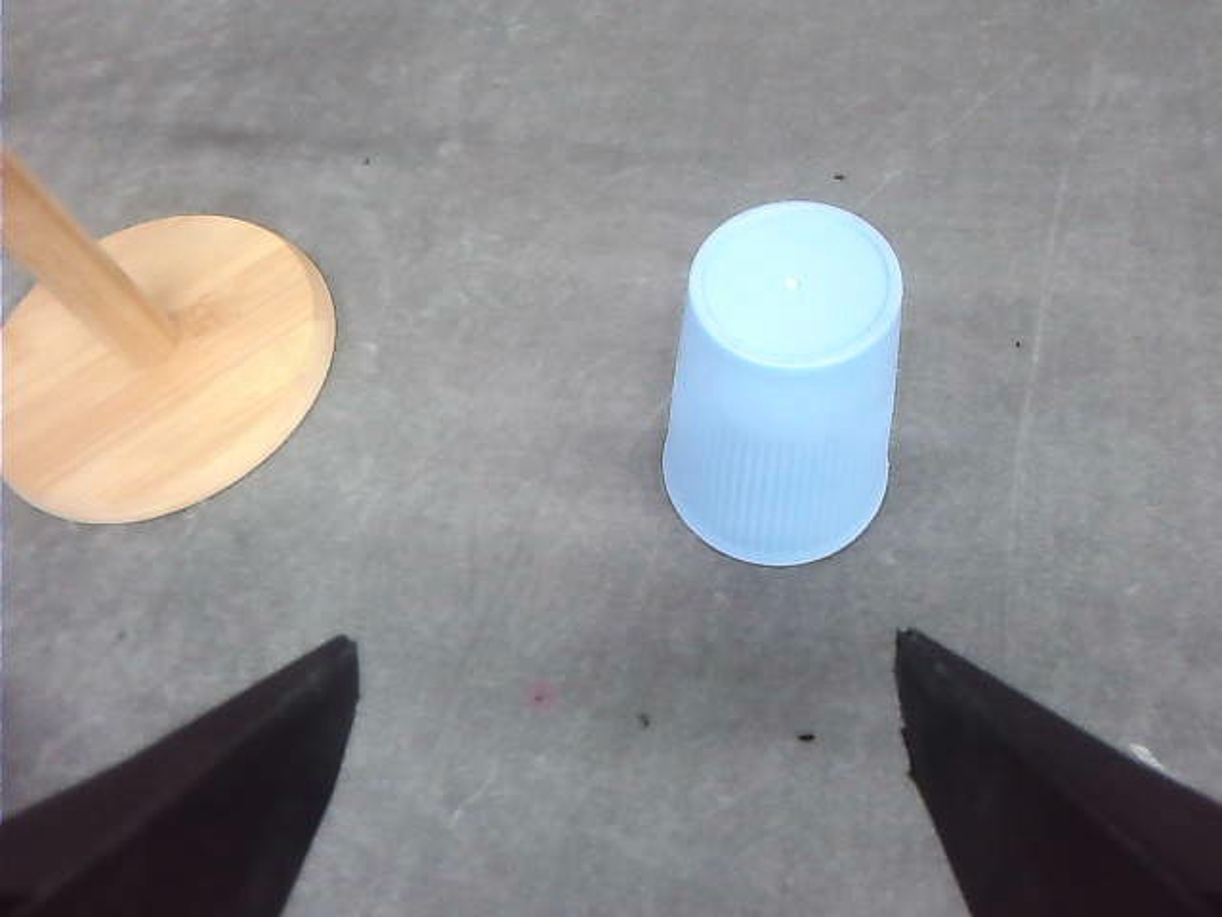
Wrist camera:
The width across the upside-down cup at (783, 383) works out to 6.5 cm.
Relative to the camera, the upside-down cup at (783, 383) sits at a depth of 22.5 cm.
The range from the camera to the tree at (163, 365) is 35.9 cm.
